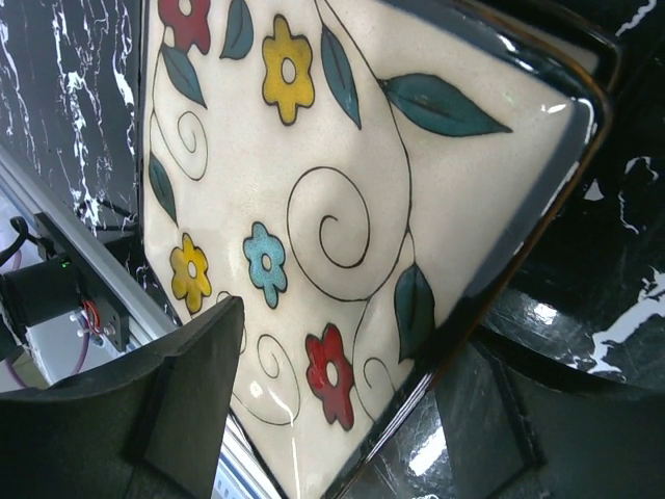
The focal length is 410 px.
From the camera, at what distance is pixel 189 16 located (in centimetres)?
17.5

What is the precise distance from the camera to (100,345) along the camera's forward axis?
51.6 centimetres

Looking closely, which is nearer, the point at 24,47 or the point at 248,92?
the point at 248,92

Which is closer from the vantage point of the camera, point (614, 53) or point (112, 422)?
point (112, 422)

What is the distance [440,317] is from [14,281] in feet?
1.500

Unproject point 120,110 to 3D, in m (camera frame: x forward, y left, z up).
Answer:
(0.294, 0.158, 0.104)

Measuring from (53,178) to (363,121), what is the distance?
1.429ft

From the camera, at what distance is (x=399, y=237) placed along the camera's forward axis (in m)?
0.127

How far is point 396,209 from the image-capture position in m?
0.127

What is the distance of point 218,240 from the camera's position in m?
0.207

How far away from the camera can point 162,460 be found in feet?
0.264

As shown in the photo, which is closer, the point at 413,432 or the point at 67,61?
the point at 413,432

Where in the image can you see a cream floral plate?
(343, 156)

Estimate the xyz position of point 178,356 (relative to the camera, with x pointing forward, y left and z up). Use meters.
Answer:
(0.090, 0.035, -0.023)

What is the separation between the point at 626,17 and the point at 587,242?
64 millimetres

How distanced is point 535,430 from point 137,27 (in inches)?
11.47

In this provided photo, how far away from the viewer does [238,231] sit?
0.636ft

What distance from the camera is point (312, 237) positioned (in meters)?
0.160
